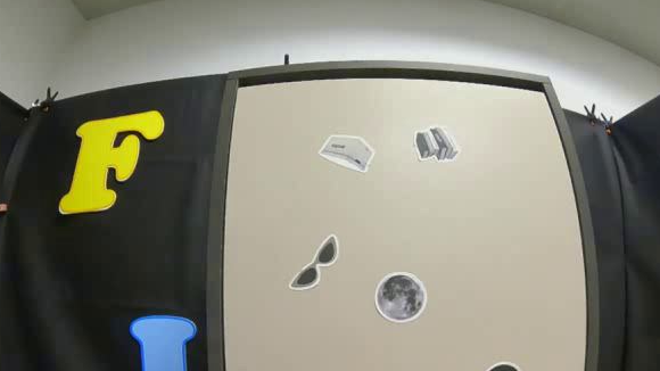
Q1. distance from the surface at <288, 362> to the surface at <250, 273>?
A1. 9.6 centimeters

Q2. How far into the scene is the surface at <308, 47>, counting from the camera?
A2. The camera is 133.7 centimeters from the surface at <308, 47>.

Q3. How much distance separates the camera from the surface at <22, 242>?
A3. Close to 84.8 centimeters.

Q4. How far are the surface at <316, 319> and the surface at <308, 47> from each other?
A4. 128.0 centimeters or so.

